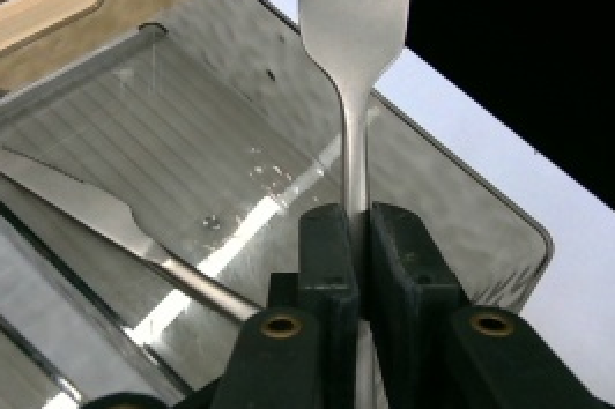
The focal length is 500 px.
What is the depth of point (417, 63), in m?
0.37
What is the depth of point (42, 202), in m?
0.25
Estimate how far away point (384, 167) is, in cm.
26.8
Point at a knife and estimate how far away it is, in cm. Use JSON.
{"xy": [77, 197], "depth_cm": 25.3}
